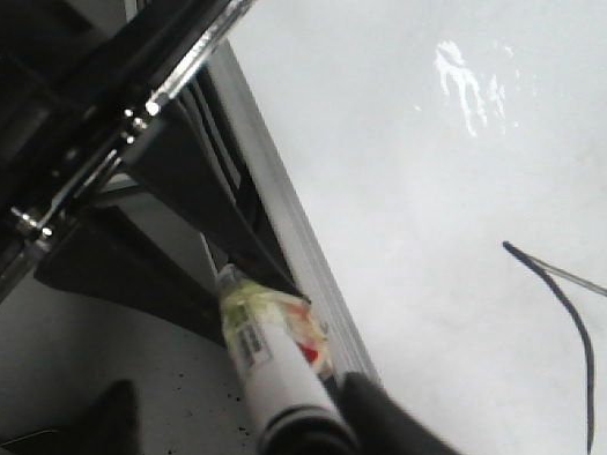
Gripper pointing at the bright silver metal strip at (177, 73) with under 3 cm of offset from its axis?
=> nope
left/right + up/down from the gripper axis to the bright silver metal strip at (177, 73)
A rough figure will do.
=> Left by 2 cm, up by 7 cm.
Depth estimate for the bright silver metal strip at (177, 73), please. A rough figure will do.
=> Around 15 cm.
